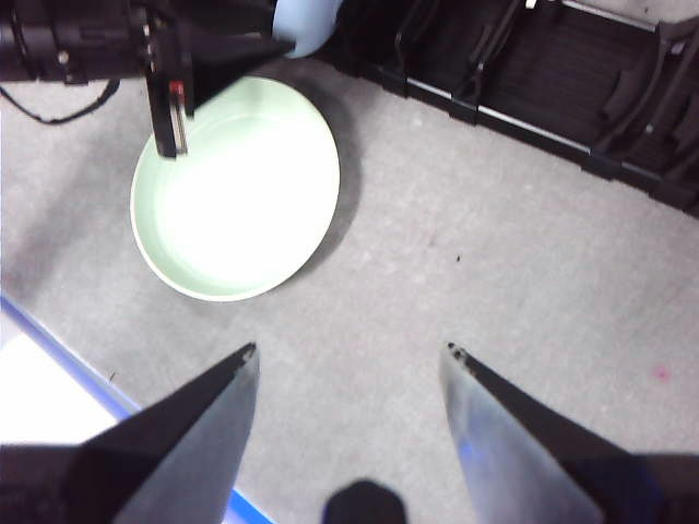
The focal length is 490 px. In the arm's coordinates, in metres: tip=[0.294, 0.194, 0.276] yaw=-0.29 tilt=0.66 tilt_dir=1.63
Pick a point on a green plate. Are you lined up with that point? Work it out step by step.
Green plate: at (229, 217)
Spot straight below the gripper: (441, 372)
Error right in the picture ≈ -0.187 m
Error up in the picture ≈ 0.138 m
Picture right, in the arm's axes = (cos(yaw), sin(yaw)) = (cos(-0.29), sin(-0.29)) = (0.958, -0.286)
Picture up, in the arm's axes = (-sin(yaw), cos(yaw)) = (0.286, 0.958)
Move = error right × picture right + error up × picture up = -0.187 × (0.958, -0.286) + 0.138 × (0.286, 0.958) = (-0.140, 0.186) m
Target = tip + move = (0.294, 0.194) + (-0.140, 0.186) = (0.154, 0.380) m
Distance to move = √((-0.140)² + 0.186²) = 0.233 m
Lined up (within 0.02 m)? 0.233 ≥ 0.02, so no
